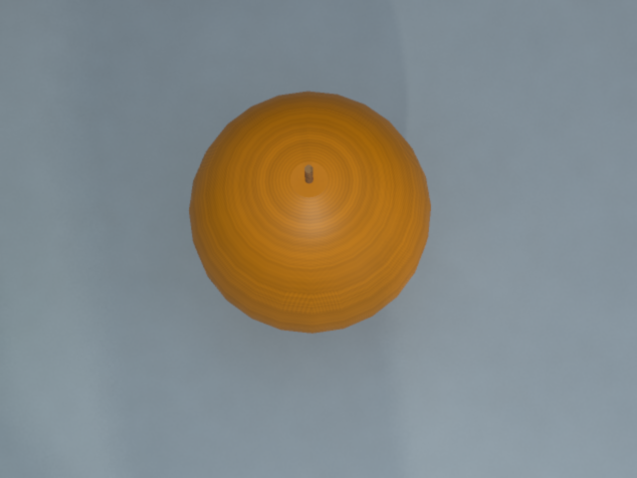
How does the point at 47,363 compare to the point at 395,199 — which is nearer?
the point at 395,199

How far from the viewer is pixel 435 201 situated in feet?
1.563

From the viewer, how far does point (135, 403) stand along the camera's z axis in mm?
459

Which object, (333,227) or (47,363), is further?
(47,363)

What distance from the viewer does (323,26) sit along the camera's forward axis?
49.3 centimetres

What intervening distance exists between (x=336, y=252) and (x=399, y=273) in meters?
0.026

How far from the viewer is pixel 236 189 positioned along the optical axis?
0.409 meters

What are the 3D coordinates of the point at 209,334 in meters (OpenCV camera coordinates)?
(-0.037, 0.032, 0.465)

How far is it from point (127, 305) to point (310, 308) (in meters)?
0.082

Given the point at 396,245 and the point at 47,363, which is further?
the point at 47,363

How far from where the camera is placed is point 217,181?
415mm

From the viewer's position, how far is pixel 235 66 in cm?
49.0

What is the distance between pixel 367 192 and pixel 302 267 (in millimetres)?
30

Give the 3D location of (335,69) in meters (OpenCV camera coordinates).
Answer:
(0.006, -0.061, 0.489)

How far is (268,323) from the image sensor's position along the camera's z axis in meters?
0.431

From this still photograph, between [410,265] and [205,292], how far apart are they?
8.1cm

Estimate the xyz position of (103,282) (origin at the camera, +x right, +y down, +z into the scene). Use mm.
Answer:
(-74, 15, 469)

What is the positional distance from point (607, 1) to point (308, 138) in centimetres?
15.0

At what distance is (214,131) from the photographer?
19.02 inches

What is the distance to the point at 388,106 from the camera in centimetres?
48.6

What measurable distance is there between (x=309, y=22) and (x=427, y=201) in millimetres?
101
